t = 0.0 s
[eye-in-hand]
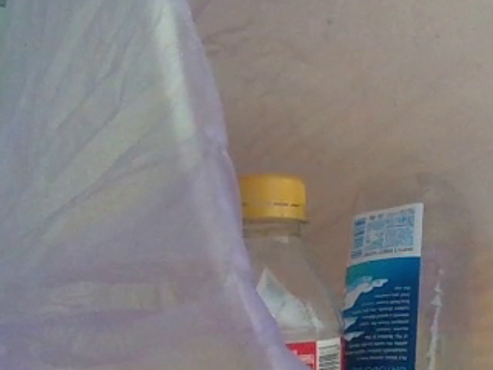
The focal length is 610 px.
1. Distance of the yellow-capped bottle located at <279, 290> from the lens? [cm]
23.5 centimetres.
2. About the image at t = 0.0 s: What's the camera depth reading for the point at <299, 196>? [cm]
24.5 centimetres.
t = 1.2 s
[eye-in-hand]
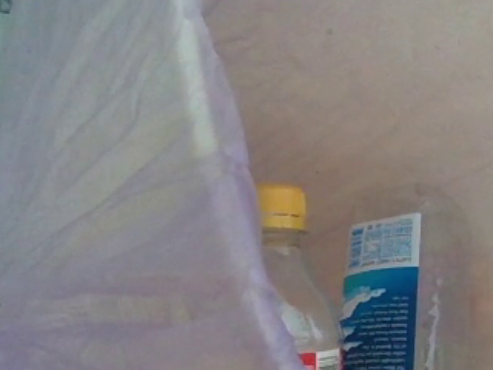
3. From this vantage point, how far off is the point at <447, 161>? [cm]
29.6 centimetres.
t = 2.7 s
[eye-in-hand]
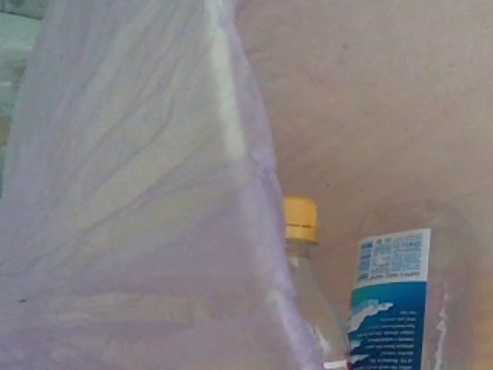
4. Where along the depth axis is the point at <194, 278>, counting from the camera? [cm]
7.2 centimetres.
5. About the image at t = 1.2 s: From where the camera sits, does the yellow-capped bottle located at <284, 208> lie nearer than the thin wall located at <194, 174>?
No.
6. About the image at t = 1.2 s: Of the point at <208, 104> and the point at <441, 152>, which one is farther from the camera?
The point at <441, 152>.
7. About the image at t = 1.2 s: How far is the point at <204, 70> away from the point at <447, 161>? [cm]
24.1 centimetres.
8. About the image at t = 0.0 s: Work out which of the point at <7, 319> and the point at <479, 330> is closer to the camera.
The point at <7, 319>.
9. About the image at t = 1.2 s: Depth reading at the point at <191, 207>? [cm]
7.6 centimetres.
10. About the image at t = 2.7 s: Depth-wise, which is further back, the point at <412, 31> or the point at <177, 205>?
The point at <412, 31>.
